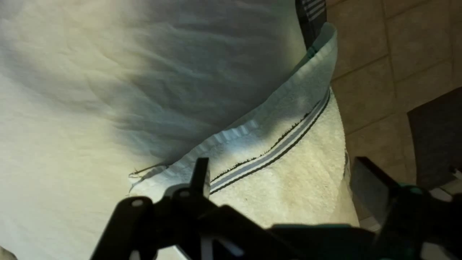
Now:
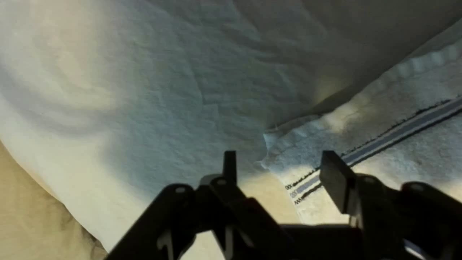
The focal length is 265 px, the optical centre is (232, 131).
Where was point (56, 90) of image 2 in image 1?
out of view
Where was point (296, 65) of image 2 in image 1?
[145, 131]
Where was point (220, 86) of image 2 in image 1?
[90, 144]
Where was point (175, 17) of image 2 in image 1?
[49, 98]
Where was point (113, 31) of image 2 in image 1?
[2, 105]
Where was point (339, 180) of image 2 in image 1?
on the gripper
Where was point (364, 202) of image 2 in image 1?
on the gripper
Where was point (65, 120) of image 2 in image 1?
out of view
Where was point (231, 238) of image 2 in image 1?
on the gripper
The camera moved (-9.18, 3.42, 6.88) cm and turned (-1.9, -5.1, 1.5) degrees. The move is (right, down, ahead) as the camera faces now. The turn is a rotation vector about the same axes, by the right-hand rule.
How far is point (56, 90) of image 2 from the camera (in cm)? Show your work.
In image 1: out of view, so can't triangulate
Depth ≈ 17.6 cm
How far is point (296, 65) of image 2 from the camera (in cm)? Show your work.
In image 1: (145, 131)
Lens distortion: small
With the camera's turn undone = (145, 131) rotated by (1.9, 5.1, -1.5) degrees = (170, 124)
Disparity in x = 170 - 296 = -126 px
Pixels from centre = 170 - 232 = -62 px
Depth = (focal length · move right - pixels from centre · move ahead) / disparity = (265 · (-9.18) - (-62) · 6.88) / (-126) = (-2432.7 - (-426.56)) / (-126) = -2006.14 / (-126) = 15.9 cm
